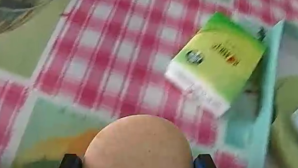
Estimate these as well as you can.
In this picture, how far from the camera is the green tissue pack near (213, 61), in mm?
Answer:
182 mm.
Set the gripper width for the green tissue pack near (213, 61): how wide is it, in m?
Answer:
0.046 m.
